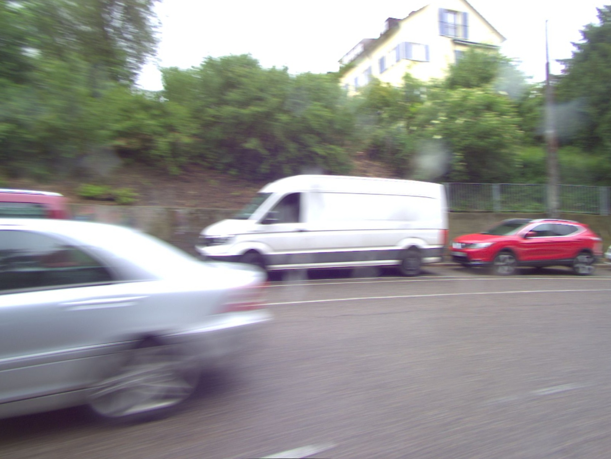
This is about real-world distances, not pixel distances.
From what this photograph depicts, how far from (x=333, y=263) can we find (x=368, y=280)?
0.93 meters

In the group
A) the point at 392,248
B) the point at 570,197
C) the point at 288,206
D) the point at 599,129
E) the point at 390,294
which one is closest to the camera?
the point at 390,294

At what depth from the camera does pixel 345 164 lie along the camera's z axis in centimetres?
1647

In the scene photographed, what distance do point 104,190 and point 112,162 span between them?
208 cm

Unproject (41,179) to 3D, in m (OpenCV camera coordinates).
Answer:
(-8.09, -1.47, 11.20)

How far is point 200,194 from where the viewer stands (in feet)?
43.9

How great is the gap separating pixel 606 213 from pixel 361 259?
1315 centimetres

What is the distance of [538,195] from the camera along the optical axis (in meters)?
18.1

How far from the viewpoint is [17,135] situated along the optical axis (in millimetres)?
10772

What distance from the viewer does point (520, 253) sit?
36.6 feet

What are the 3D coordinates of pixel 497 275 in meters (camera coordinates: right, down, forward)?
(5.11, 1.19, 10.24)

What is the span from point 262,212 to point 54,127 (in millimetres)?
7151

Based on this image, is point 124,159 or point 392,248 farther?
point 124,159

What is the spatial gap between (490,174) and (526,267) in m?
7.08

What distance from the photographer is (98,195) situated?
11490mm

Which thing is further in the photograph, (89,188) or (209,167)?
(209,167)

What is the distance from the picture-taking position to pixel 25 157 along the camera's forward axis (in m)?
11.1

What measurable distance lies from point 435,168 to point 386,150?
119 inches

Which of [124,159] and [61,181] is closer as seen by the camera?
[61,181]

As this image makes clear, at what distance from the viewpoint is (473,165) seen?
15.9 metres

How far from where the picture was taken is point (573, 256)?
1162 cm

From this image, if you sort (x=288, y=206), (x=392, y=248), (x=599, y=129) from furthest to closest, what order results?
1. (x=599, y=129)
2. (x=392, y=248)
3. (x=288, y=206)

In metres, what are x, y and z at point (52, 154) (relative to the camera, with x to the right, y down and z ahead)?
(-7.88, -2.24, 11.40)
